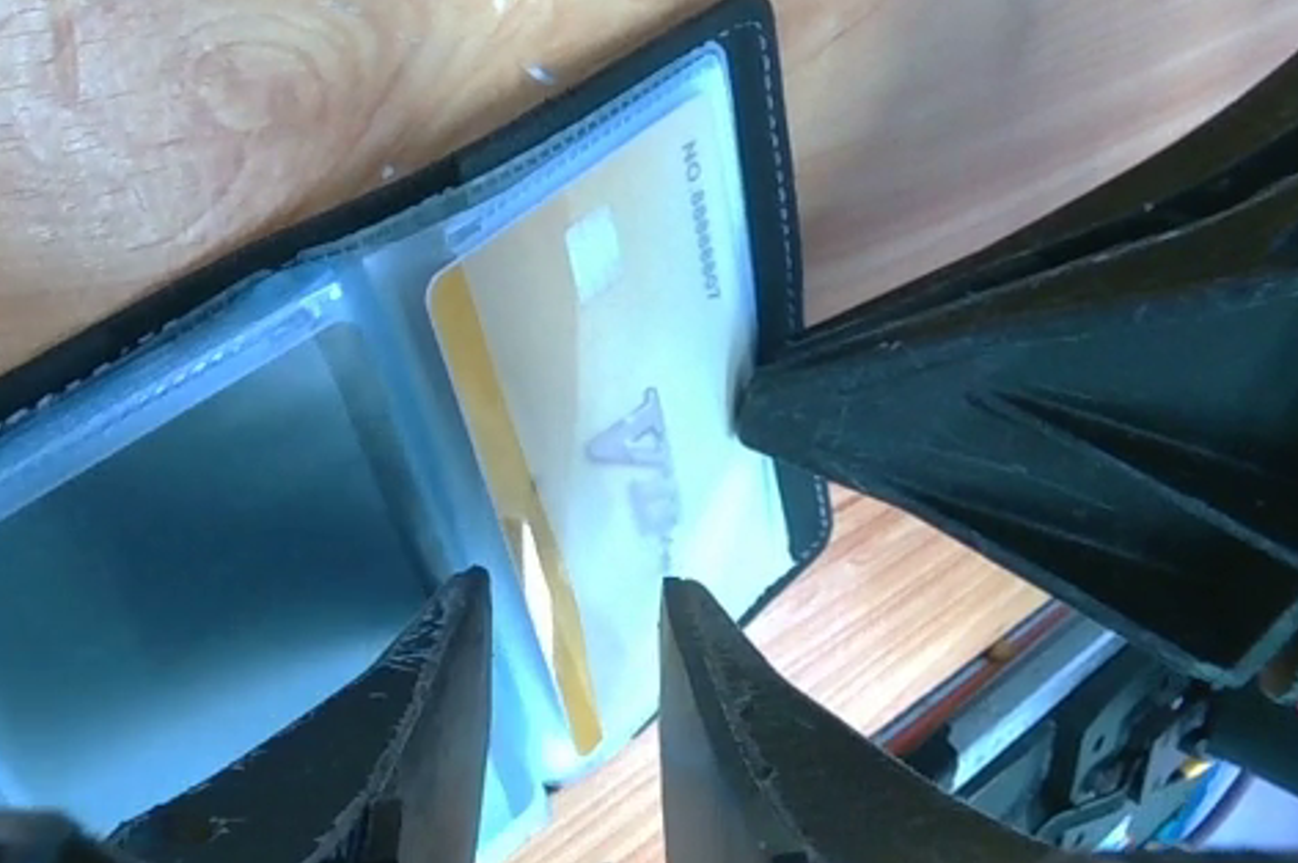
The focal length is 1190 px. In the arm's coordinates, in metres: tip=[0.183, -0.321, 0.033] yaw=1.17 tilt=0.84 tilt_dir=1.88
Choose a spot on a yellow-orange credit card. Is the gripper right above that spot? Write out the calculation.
Yellow-orange credit card: pixel (592, 309)
Spot straight below the gripper: (505, 564)
Error right in the picture ≈ 0.013 m
Error up in the picture ≈ 0.033 m
Picture right, in the arm's axes = (cos(yaw), sin(yaw)) = (cos(1.17), sin(1.17)) = (0.390, 0.921)
Picture up, in the arm's axes = (-sin(yaw), cos(yaw)) = (-0.921, 0.390)
Move = error right · picture right + error up · picture up = 0.013 · (0.390, 0.921) + 0.033 · (-0.921, 0.390) = (-0.025, 0.025) m
New position = tip + move = (0.183, -0.321) + (-0.025, 0.025) = (0.158, -0.296) m
Length of the move = √((-0.025)² + 0.025²) = 0.035 m
Lined up (within 0.02 m)? 0.035 ≥ 0.02, so no
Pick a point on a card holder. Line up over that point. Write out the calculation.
Card holder: pixel (50, 603)
Spot straight below the gripper: (505, 564)
Error right in the picture ≈ -0.057 m
Error up in the picture ≈ 0.013 m (measured parallel to the ground, though from here the point appears below the landing spot)
Picture right, in the arm's axes = (cos(yaw), sin(yaw)) = (cos(1.17), sin(1.17)) = (0.390, 0.921)
Picture up, in the arm's axes = (-sin(yaw), cos(yaw)) = (-0.921, 0.390)
Move = error right · picture right + error up · picture up = -0.057 · (0.390, 0.921) + 0.013 · (-0.921, 0.390) = (-0.034, -0.047) m
New position = tip + move = (0.183, -0.321) + (-0.034, -0.047) = (0.149, -0.368) m
Length of the move = √((-0.034)² + (-0.047)²) = 0.058 m
Lined up before moving (within 0.02 m)? 0.058 ≥ 0.02, so no
